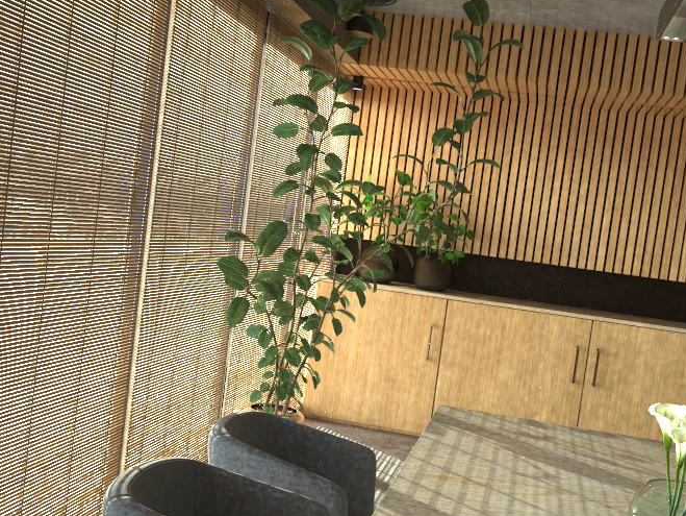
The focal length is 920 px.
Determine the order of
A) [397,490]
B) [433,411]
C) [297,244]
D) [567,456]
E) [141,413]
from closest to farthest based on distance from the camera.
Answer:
[397,490] → [567,456] → [141,413] → [297,244] → [433,411]

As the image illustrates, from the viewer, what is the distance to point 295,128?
6.08 m

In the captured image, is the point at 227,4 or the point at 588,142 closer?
the point at 227,4

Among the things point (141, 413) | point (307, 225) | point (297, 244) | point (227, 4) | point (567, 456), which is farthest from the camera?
point (297, 244)

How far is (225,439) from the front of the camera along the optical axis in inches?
141

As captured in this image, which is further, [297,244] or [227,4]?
[297,244]

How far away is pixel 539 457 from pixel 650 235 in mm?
4835

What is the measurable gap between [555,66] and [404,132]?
181 cm

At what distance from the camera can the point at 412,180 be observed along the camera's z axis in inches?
347

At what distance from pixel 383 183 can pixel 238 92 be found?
128 inches

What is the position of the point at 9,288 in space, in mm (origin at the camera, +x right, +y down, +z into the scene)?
(-1230, 113, 3441)

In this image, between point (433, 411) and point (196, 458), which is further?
point (433, 411)

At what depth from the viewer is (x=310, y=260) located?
6.04 metres

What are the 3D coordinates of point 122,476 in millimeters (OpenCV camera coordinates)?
(-689, 684, 2880)

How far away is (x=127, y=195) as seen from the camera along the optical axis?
4303 millimetres

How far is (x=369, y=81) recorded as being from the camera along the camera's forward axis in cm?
843

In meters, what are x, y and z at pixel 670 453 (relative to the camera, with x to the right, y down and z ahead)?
(1.53, 0.91, 4.25)

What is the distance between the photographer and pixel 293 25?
636 centimetres

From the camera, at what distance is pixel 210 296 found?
5.59 metres

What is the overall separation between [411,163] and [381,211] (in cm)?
56

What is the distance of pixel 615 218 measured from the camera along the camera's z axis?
27.0 ft

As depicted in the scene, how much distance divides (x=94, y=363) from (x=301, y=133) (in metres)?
3.33

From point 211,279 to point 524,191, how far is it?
13.1ft
